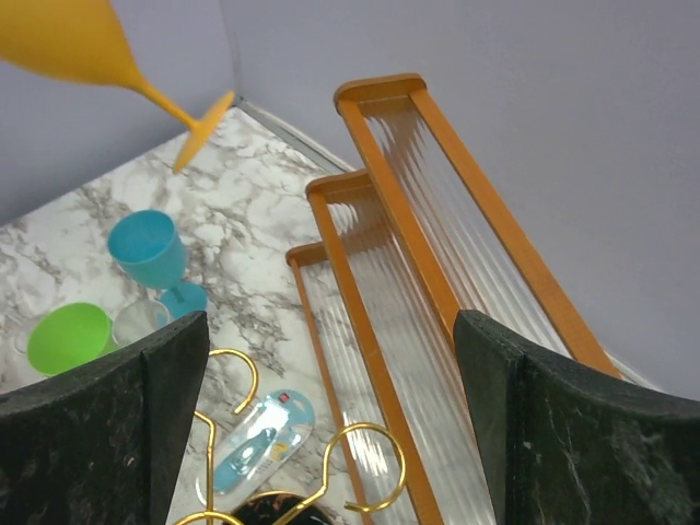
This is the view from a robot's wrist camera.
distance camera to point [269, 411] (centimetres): 57
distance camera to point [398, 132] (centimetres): 47
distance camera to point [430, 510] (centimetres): 37
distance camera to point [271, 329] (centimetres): 64
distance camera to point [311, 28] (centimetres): 71
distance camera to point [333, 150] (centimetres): 86
